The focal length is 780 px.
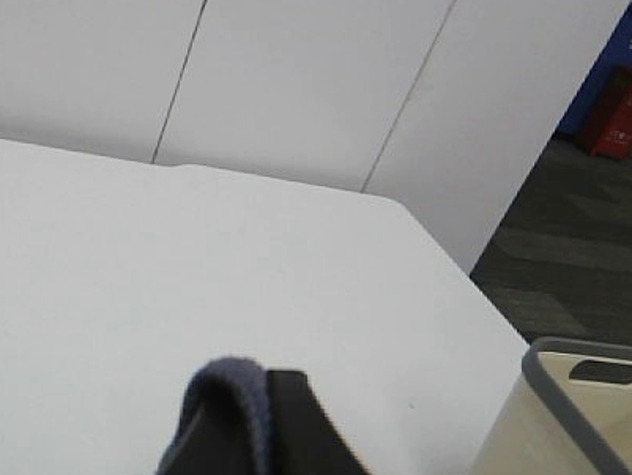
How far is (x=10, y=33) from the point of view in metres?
0.992

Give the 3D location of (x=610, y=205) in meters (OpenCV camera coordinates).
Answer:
(1.597, -0.174, 4.408)

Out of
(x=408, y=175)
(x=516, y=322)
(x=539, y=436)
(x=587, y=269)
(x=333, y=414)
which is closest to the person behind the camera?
(x=539, y=436)

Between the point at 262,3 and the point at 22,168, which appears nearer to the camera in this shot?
the point at 22,168

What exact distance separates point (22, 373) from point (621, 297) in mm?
3047

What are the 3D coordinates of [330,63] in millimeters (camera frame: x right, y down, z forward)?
(22, -272, 1222)

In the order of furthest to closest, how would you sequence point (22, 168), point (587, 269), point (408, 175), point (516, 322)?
point (587, 269) → point (516, 322) → point (408, 175) → point (22, 168)

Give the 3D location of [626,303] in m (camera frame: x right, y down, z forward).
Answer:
(1.251, 0.267, 3.294)

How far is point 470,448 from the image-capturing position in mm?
840

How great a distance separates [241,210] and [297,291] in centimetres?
18.9

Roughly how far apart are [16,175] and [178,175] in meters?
0.248

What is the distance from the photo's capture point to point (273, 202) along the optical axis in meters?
1.176

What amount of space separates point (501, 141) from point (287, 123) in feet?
1.515

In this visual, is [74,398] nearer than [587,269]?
Yes

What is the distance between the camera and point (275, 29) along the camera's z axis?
114.4cm

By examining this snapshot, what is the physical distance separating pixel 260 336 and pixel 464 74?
2.309ft

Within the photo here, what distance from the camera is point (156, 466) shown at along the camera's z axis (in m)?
0.647

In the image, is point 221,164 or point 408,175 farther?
point 408,175

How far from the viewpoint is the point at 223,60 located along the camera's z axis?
3.726ft

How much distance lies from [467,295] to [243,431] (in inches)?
42.61

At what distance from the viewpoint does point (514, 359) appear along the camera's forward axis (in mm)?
1045

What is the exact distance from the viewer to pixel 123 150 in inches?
45.26

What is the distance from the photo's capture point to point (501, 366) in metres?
1.012
